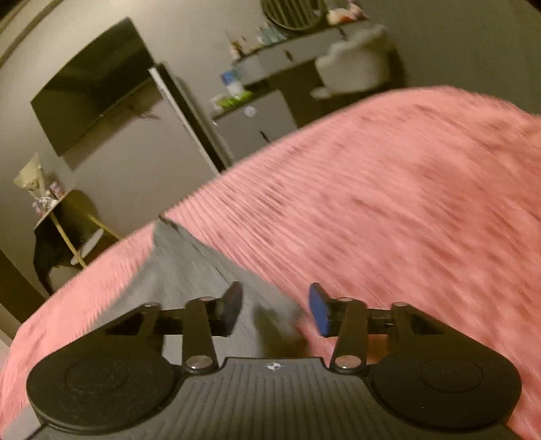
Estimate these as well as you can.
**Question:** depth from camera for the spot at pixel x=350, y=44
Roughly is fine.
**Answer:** 104 cm.

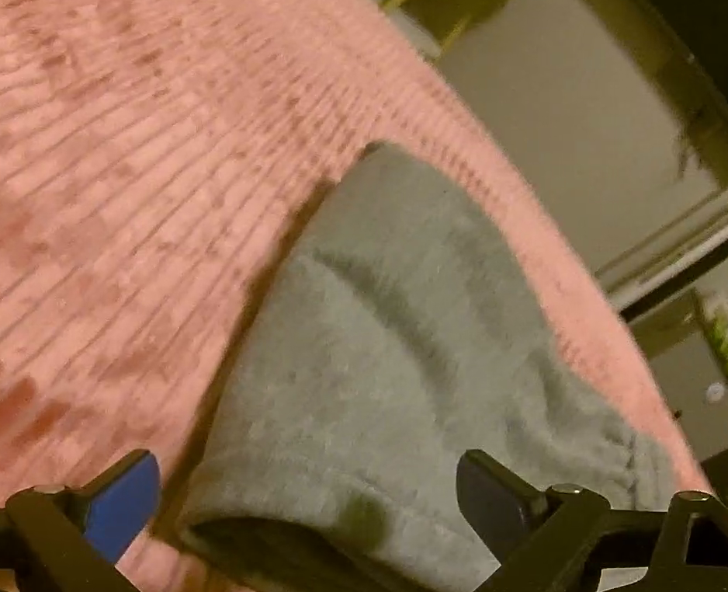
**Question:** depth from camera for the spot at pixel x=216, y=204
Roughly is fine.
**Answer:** 30 cm.

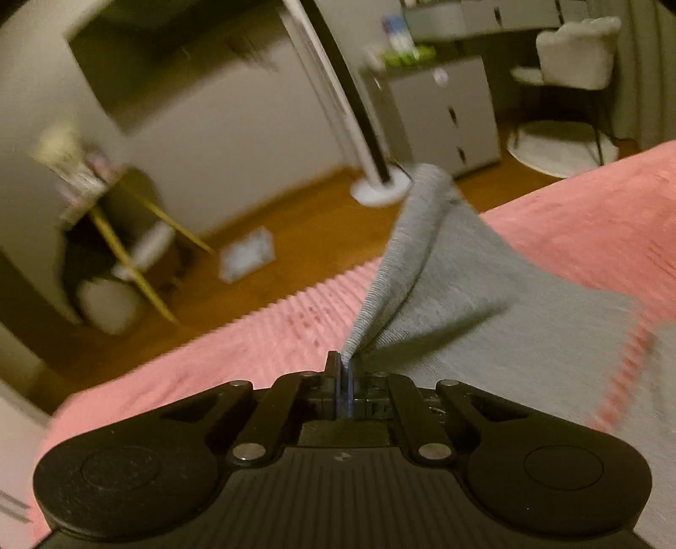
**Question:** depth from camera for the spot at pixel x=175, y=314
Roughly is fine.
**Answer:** 147 cm.

